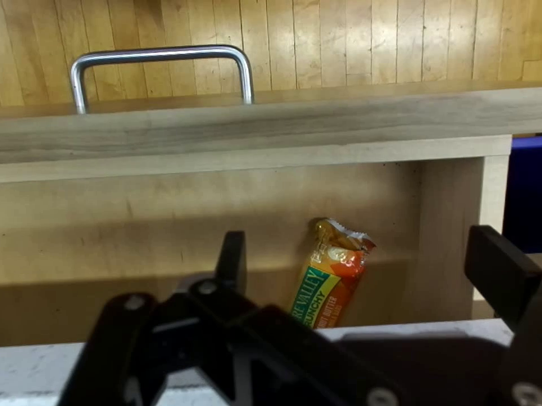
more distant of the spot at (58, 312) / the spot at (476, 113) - The spot at (58, 312).
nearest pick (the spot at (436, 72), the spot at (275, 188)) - The spot at (275, 188).
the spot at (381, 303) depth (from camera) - 32.8 cm.
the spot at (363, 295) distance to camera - 32.6 cm.
